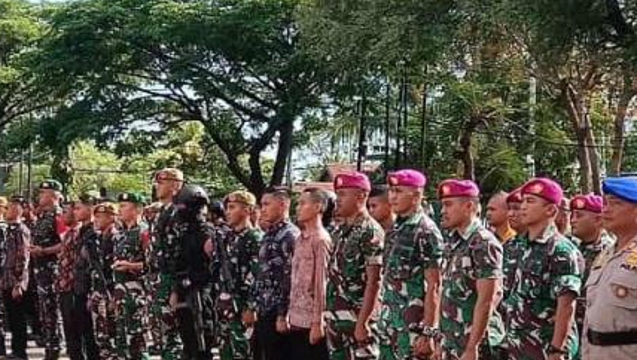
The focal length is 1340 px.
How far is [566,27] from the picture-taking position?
16.6 m

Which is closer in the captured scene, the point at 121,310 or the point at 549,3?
the point at 121,310

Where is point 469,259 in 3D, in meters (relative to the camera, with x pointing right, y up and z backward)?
(0.86, -0.46, -7.72)

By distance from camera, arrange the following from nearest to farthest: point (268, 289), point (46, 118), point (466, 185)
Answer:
point (466, 185) < point (268, 289) < point (46, 118)

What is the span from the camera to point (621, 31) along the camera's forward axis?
17.1 m

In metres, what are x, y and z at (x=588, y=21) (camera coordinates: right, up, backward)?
(3.28, 1.93, -16.68)

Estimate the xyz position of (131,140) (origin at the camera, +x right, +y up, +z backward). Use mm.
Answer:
(-4558, 968, -32467)

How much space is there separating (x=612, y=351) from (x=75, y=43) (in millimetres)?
25632

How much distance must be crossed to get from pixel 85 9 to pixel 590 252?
2392 cm

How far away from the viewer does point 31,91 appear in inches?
1605

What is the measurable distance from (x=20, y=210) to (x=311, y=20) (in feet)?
27.3

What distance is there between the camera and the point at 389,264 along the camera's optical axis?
824cm

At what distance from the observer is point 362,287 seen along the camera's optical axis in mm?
8775

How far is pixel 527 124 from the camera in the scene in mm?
27474

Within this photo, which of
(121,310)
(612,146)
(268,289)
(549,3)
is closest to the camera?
(268,289)

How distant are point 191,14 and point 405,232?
22.1 meters

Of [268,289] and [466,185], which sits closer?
[466,185]

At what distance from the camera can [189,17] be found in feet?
97.2

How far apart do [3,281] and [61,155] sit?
1782 cm

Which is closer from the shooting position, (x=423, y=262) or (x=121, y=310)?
(x=423, y=262)

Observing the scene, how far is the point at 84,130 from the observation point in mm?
31027

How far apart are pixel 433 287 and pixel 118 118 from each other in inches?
960

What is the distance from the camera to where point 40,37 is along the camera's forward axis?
122 feet
